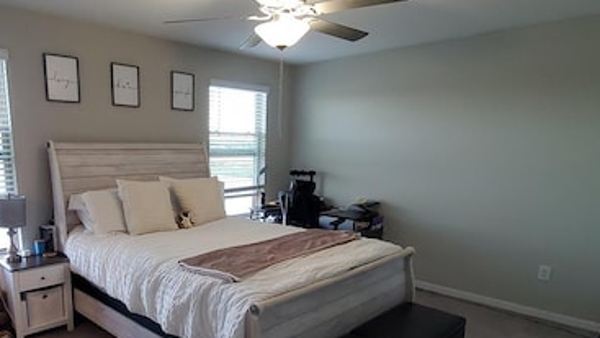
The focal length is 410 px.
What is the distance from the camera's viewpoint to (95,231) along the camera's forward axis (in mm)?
2913

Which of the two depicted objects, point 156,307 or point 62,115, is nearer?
point 156,307

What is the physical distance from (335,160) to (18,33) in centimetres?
351

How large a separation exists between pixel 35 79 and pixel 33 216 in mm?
1104

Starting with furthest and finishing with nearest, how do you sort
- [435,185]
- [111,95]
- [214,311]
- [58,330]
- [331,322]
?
[435,185] → [111,95] → [58,330] → [331,322] → [214,311]

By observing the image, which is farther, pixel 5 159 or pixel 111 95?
pixel 111 95

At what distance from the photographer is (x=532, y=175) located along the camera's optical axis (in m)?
3.99

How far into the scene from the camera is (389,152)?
15.5 feet

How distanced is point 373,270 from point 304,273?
23.2 inches

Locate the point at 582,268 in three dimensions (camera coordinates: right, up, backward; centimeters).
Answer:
(227, -86, -379)

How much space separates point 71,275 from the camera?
9.38 feet

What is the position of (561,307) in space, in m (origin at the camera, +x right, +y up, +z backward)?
(2.18, -1.22, -3.86)

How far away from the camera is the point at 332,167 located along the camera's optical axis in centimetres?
515

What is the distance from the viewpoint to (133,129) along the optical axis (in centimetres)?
371

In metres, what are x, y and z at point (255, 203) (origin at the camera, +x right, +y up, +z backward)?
(-0.60, -0.46, -5.22)

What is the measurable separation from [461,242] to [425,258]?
1.32 ft

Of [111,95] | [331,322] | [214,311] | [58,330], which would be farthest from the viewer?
[111,95]

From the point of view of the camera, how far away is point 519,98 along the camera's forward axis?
13.2 ft

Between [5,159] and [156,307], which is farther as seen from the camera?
[5,159]

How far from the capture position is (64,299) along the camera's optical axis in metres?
2.80

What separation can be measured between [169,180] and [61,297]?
1365 millimetres

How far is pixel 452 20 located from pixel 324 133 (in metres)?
1.93

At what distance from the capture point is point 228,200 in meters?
4.84
